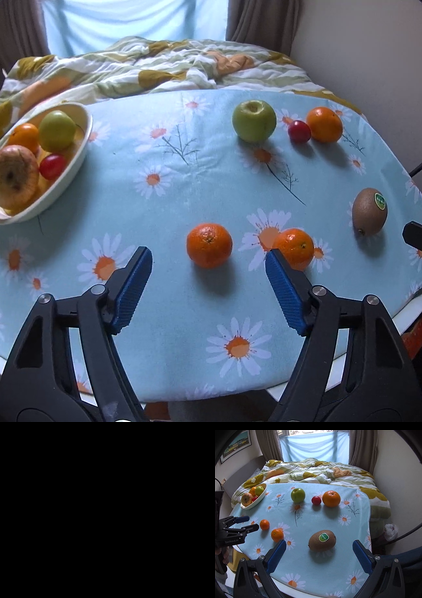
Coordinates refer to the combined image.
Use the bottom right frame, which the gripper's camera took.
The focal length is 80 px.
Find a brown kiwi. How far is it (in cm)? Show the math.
Location: (322, 540)
Endpoints: (308, 546), (335, 536)
Span in the image = sqrt((335 - 308)**2 + (546 - 536)**2) = 29 px
Actual span ~ 6.5 cm
Distance = focal length * actual span / span in the image = 80 * 6.5 / 29 = 17.9 cm
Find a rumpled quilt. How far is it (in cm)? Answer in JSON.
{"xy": [318, 471], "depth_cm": 82.3}
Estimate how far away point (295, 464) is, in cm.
84.2
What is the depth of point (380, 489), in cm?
71.7
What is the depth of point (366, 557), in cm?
6.6
